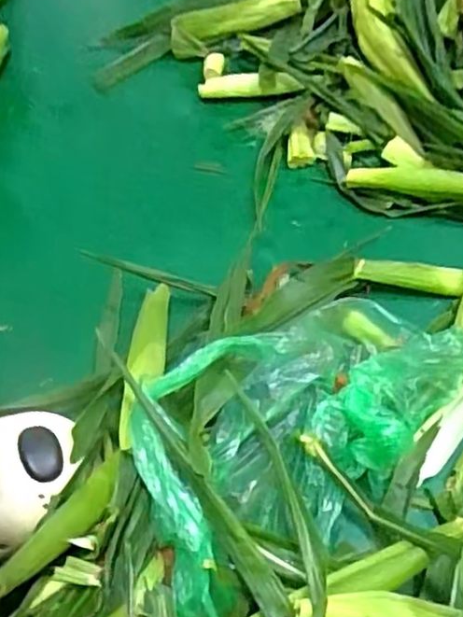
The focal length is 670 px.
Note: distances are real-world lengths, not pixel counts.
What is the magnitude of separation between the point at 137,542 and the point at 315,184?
1.427 feet

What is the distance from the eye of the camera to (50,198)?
2.564 feet

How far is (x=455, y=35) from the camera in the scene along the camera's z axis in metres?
0.717

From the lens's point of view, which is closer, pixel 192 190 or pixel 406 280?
pixel 406 280

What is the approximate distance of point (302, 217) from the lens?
0.700 m

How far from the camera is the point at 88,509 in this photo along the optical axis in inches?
18.17

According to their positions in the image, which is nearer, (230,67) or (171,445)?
(171,445)

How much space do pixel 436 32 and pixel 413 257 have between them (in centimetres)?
22.3

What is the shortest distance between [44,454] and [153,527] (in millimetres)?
107

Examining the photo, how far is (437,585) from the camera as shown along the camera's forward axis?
1.533 ft

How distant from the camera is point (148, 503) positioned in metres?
0.454

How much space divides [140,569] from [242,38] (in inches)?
24.43

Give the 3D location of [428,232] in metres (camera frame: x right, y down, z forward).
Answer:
(0.196, -0.073, 0.680)

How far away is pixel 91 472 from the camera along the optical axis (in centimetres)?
48.6

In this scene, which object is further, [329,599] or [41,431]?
[41,431]

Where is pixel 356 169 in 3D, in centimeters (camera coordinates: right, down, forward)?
(12.6, -13.7, 70.2)

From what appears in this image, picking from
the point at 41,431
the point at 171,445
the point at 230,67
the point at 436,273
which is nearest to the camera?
the point at 171,445

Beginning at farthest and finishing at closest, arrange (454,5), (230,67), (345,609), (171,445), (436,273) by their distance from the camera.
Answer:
1. (230,67)
2. (454,5)
3. (436,273)
4. (171,445)
5. (345,609)

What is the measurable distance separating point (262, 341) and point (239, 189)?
0.818ft

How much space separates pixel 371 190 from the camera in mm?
700

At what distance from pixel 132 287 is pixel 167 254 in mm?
80

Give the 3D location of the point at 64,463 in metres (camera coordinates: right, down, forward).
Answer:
(-0.124, 0.115, 0.484)

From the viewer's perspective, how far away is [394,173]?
69.2 centimetres
